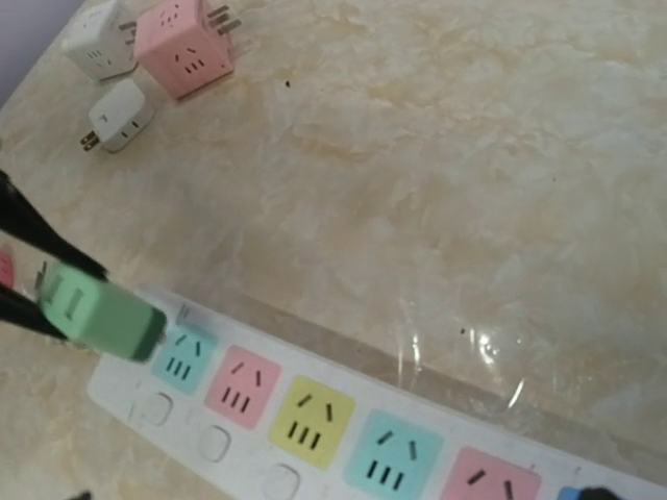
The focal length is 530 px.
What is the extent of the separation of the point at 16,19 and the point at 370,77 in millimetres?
550

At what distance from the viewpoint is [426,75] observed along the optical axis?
0.335 metres

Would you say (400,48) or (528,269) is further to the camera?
(400,48)

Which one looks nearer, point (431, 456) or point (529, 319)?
point (431, 456)

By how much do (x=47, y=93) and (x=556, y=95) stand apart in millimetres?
537

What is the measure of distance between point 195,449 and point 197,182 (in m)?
0.198

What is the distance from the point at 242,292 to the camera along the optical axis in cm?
31.7

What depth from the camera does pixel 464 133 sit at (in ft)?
0.996

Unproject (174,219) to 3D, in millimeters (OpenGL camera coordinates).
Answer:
(-109, 22, -370)

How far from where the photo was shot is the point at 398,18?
0.371m

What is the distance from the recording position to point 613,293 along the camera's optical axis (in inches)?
9.11

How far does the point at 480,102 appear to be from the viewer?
0.309 meters

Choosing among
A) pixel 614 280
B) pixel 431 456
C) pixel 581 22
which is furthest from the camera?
pixel 581 22

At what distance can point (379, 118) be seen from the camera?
0.335 meters

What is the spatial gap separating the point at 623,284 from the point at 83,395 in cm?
33.1

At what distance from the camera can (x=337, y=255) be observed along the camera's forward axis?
11.87 inches

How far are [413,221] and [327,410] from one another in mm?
116

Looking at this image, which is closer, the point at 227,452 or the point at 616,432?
the point at 616,432

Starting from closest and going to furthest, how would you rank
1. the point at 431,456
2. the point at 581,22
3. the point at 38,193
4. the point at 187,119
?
the point at 431,456 → the point at 581,22 → the point at 187,119 → the point at 38,193

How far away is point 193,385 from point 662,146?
27.6 centimetres

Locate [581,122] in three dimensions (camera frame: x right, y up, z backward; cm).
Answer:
(14.1, 7.1, -27.6)

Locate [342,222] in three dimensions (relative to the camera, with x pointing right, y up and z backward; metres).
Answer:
(0.008, 0.016, -0.310)

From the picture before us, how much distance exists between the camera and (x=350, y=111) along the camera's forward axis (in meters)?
0.347
